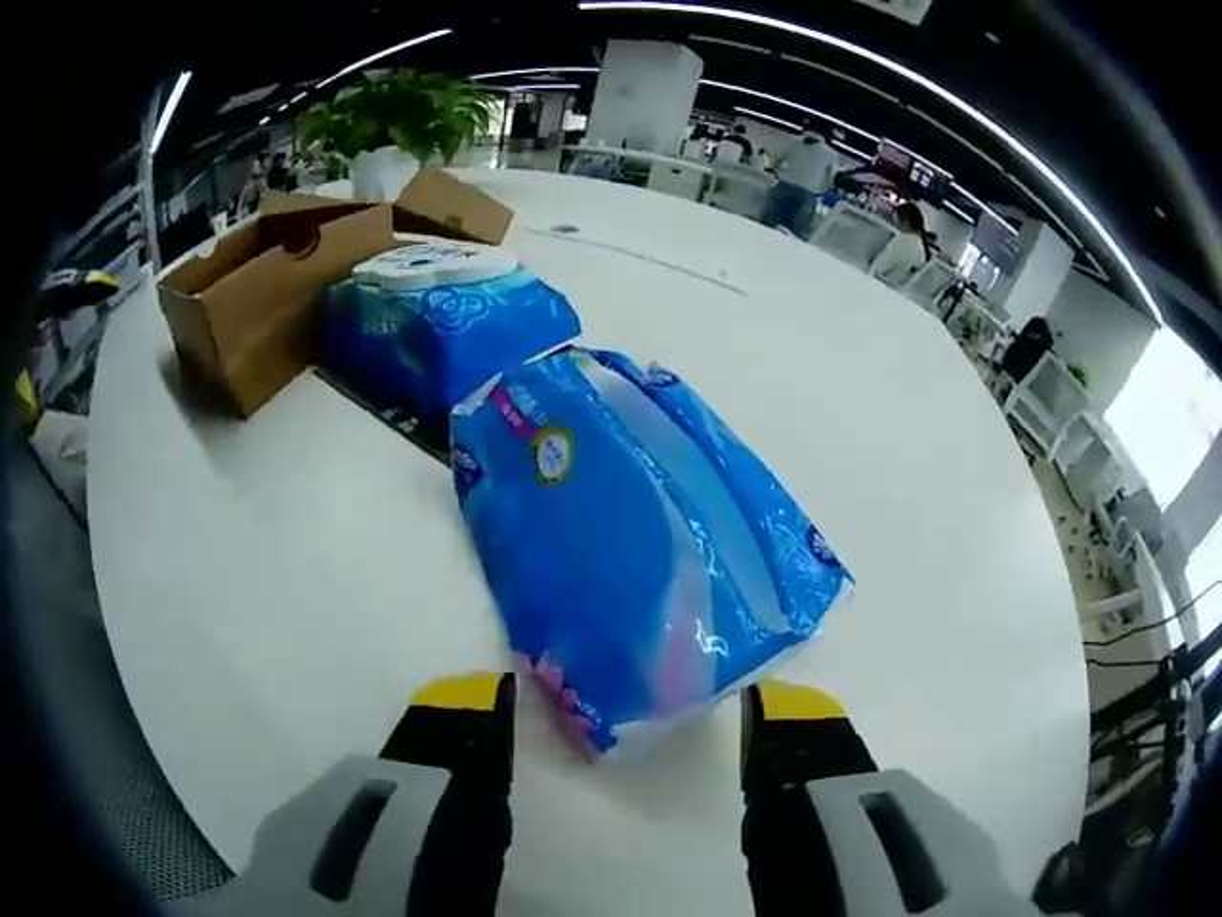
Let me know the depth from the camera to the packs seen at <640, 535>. 10.4 centimeters.
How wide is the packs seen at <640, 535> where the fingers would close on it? 9.9 centimeters.
